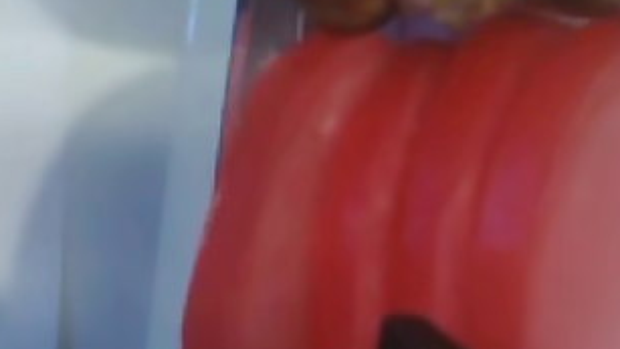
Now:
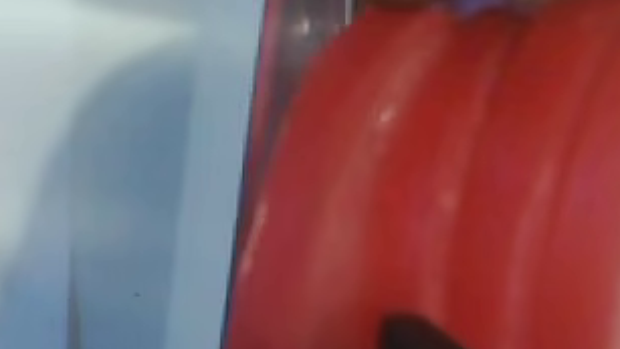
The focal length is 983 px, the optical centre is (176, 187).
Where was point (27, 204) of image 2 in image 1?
[23, 219]
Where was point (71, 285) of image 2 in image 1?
[62, 294]
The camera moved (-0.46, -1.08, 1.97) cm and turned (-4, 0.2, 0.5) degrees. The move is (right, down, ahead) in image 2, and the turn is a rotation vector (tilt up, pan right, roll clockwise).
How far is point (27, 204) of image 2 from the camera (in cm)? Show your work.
Match in image 1: (23, 219)
Lens distortion: small
Without the rotation = (23, 219) rotated by (4, -0.2, -0.5) degrees = (19, 152)
Parallax in y = 152 − 204 = -52 px
Pixels from centre = 152 − 187 = -35 px
Depth = (focal length × move down − pixels from centre × move ahead) ÷ parallax = (983 × (-1.08) − (-35) × 1.97) ÷ (-52) = (-1061.64 − (-68.95)) ÷ (-52) = -992.69 ÷ (-52) = 19.1 cm
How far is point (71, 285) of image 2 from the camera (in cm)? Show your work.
Match in image 1: (62, 294)
Lens distortion: small
Without the rotation = (62, 294) rotated by (4, -0.2, -0.5) degrees = (60, 226)
Parallax in y = 226 − 285 = -59 px
Pixels from centre = 226 − 187 = 39 px
Depth = (focal length × move down − pixels from centre × move ahead) ÷ parallax = (983 × (-1.08) − 39 × 1.97) ÷ (-59) = (-1061.64 − 76.83) ÷ (-59) = -1138.47 ÷ (-59) = 19.3 cm
